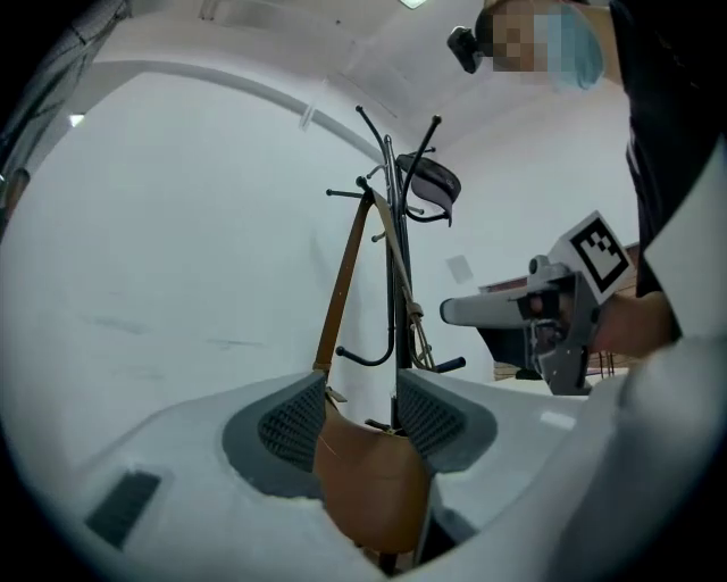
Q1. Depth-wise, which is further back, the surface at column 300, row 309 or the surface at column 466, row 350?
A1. The surface at column 466, row 350

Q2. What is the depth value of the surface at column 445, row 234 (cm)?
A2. 132.1 centimeters

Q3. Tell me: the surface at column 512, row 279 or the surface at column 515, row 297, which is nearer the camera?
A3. The surface at column 515, row 297

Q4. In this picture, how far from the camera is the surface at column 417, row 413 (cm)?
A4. 7.1 centimeters

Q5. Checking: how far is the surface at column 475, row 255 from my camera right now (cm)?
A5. 124.9 centimeters

